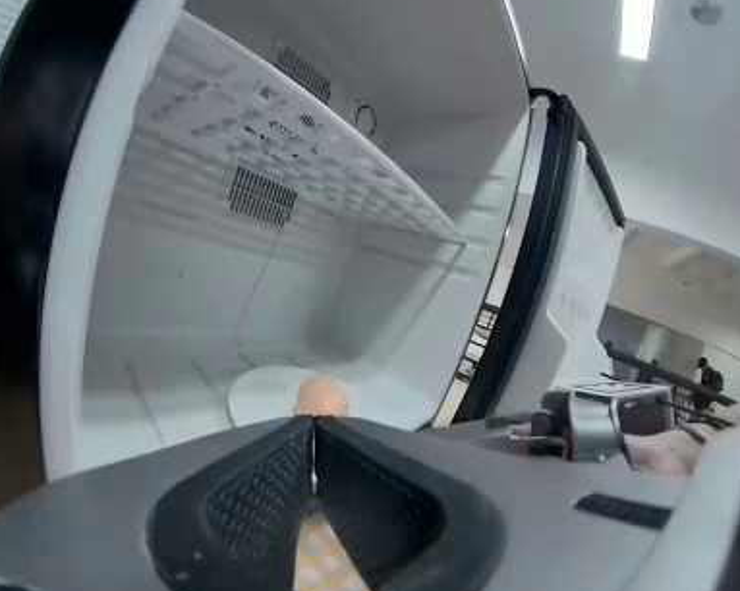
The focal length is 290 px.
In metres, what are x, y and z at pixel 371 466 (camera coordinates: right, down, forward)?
(0.002, 0.051, 0.081)

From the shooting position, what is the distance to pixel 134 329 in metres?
0.219

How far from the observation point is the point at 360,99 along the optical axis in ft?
1.188

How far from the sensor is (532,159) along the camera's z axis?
0.338m

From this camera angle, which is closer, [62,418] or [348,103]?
[62,418]

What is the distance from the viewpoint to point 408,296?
0.392 m

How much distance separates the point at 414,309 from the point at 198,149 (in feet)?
1.024

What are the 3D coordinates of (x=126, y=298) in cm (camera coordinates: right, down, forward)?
(-21.8, 0.6, 20.7)

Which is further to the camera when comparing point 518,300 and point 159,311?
point 518,300

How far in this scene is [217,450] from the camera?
2.92 inches

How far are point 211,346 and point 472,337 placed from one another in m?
0.301

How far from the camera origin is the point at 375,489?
8.0 centimetres

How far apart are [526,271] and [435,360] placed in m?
0.151

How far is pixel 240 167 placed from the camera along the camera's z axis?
263mm

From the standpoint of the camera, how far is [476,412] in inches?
13.79

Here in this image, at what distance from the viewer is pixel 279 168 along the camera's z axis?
0.815 feet

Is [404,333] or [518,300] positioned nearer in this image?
[518,300]

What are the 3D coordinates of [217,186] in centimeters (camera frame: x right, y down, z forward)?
(-14.9, -11.0, 25.1)

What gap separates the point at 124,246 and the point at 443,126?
41.8cm

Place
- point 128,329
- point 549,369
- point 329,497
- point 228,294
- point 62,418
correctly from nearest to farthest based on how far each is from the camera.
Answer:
point 62,418 < point 329,497 < point 128,329 < point 228,294 < point 549,369

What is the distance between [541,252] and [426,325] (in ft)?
0.538

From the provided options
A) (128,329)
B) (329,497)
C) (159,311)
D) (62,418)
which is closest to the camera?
(62,418)

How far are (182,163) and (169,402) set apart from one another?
0.685 ft
